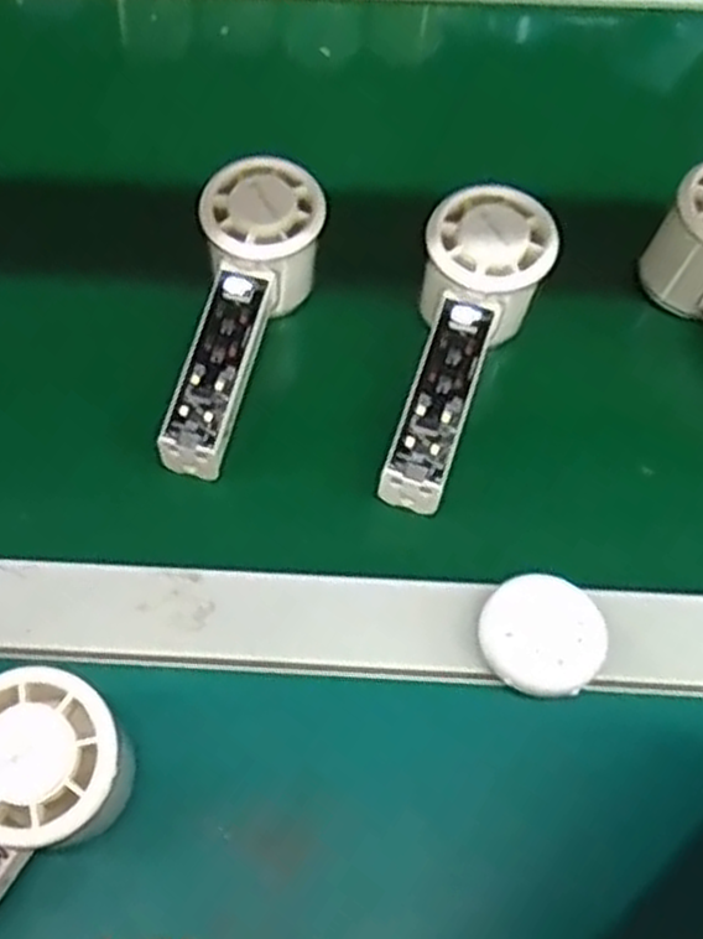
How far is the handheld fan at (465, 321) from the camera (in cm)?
43.4
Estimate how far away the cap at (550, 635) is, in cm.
38.3
